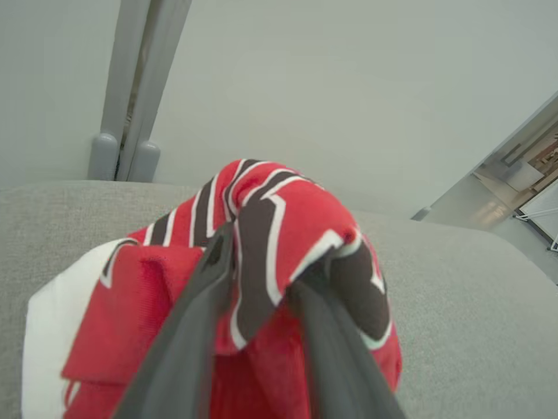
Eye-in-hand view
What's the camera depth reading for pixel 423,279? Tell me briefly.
35 centimetres from the camera.
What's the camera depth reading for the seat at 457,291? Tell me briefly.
37 centimetres from the camera.
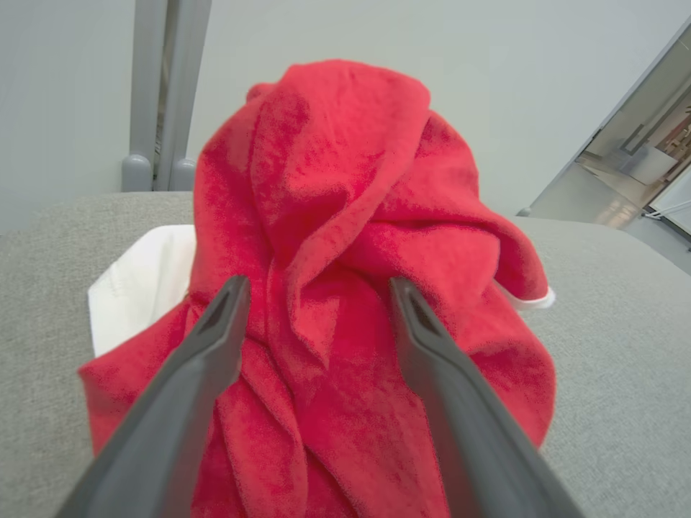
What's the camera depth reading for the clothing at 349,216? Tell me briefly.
10 centimetres from the camera.
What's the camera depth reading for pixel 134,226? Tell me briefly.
24 centimetres from the camera.
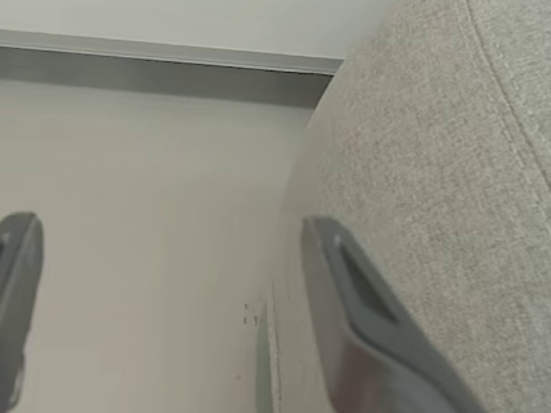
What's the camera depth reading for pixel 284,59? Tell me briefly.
68 centimetres from the camera.
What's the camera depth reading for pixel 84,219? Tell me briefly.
60 centimetres from the camera.
